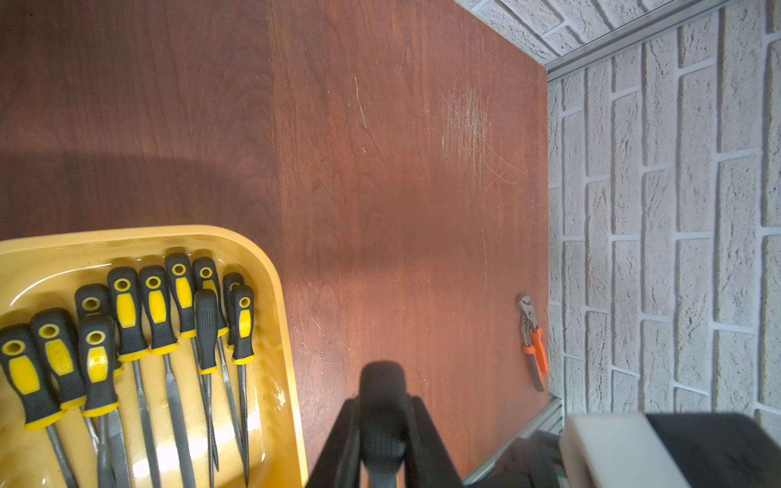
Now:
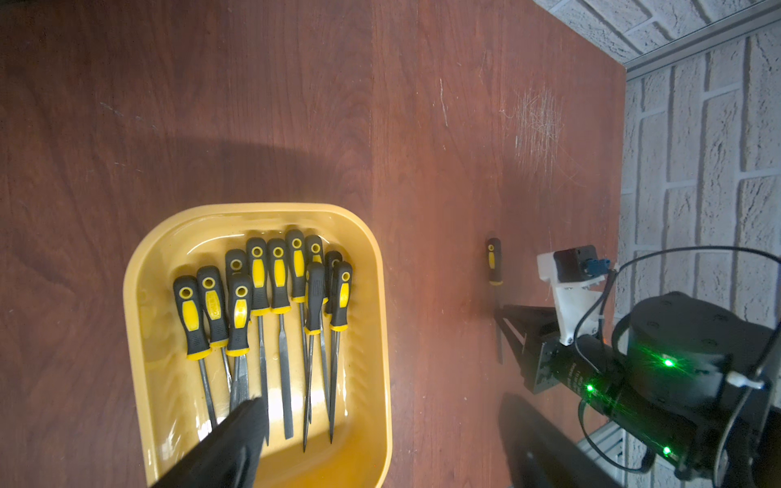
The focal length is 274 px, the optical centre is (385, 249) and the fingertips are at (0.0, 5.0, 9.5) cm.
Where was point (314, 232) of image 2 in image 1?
[206, 253]
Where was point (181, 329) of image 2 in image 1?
[12, 394]
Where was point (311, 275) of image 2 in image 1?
[198, 306]
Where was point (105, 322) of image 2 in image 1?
out of view
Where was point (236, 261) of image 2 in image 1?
[91, 299]
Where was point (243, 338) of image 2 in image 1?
[108, 392]
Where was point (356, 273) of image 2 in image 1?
[258, 297]
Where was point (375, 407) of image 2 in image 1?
[289, 444]
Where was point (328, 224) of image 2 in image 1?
[222, 244]
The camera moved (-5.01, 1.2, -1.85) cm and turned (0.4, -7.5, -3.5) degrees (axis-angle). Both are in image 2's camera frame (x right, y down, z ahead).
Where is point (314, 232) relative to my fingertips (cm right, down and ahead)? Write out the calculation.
In image 1: (206, 253)
Lens distortion: small
Corrected for the turn = (206, 253) rotated by (-0.4, 7.5, 3.5) degrees = (253, 245)
Shift in x = 253 - 314 = -61 px
Pixels from centre = 253 - 385 = -132 px
Depth = (focal length * move right - pixels from centre * move ahead) / shift = (274 * (-5.01) - (-132) * (-1.85)) / (-61) = (-1372.74 - 244.2) / (-61) = -1616.94 / (-61) = 26.5 cm
Right of the camera = (x - centre x) * depth / focal length = (314 - 385) * 26.5 / 274 = -6.9 cm
Down from the camera = (y - centre y) * depth / focal length = (232 - 249) * 26.5 / 274 = -1.6 cm
From the fingertips = (right, down, depth) - fingertips = (-6.9, -1.6, 26.5) - (0.0, 5.0, 9.5) = (-6.9, -6.6, 17.0) cm
Would the fingertips close on that exact spot? no
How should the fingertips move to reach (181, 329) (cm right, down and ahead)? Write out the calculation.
In image 1: (12, 394)
Lens distortion: small
Corrected for the turn = (12, 394) rotated by (-0.4, 7.5, 3.5) degrees = (92, 356)
Shift in x = 92 - 181 = -89 px
Pixels from centre = 92 - 385 = -293 px
Depth = (focal length * move right - pixels from centre * move ahead) / shift = (274 * (-5.01) - (-293) * (-1.85)) / (-89) = (-1372.74 - 542.05) / (-89) = -1914.79 / (-89) = 21.5 cm
Right of the camera: about -16.0 cm
Down from the camera: about 5.9 cm
From the fingertips = (right, down, depth) - fingertips = (-16.0, 5.9, 21.5) - (0.0, 5.0, 9.5) = (-16.0, 0.9, 12.0) cm
Would the fingertips close on that exact spot? no
